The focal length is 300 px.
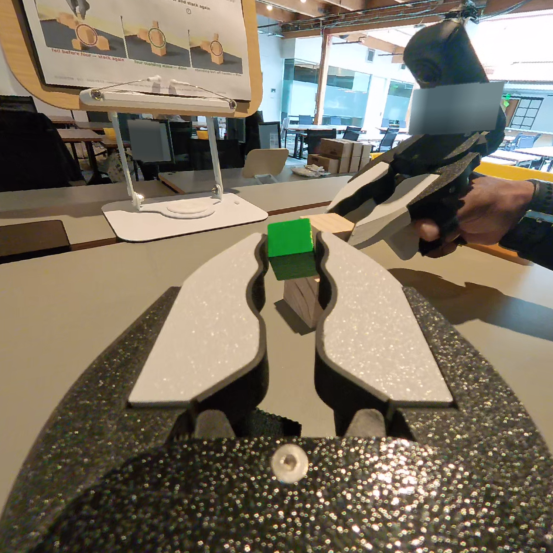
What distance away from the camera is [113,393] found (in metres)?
0.068

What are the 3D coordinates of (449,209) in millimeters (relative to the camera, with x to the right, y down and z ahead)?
(141, -54, 230)

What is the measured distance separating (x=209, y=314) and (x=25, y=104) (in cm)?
680.1

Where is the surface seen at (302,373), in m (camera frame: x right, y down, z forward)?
(0.021, 0.072, 0.225)

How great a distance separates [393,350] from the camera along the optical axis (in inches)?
2.93

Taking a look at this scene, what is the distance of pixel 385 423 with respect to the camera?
0.212 ft

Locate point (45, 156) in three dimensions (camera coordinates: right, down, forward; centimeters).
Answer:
(-163.9, -86.8, 219.7)

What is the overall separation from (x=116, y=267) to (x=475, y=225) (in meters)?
0.365

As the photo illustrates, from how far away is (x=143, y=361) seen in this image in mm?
74

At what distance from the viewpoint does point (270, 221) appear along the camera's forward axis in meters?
0.485

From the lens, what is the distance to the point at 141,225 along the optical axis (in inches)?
16.85

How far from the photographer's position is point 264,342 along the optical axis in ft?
0.255

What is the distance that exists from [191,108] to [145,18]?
115 mm

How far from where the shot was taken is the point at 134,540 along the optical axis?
45mm

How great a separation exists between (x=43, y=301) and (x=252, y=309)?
0.277 meters

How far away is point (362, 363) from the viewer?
72mm

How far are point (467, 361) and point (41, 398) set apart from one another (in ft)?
0.778
